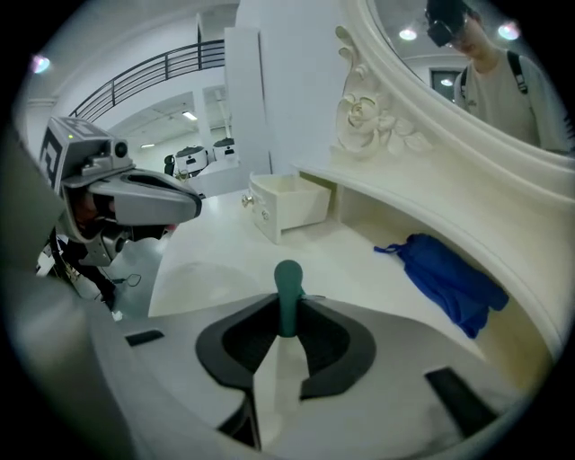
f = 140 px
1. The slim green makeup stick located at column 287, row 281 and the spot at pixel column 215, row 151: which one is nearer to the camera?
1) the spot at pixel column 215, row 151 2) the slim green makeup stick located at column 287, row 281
2
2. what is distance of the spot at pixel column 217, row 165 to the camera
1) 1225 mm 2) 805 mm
1
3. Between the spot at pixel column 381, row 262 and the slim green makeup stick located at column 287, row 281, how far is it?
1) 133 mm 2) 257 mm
1
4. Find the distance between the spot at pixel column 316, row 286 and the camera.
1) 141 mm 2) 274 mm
1
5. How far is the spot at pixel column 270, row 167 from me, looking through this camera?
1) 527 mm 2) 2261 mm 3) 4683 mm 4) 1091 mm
4
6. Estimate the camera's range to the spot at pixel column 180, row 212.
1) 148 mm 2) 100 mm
2
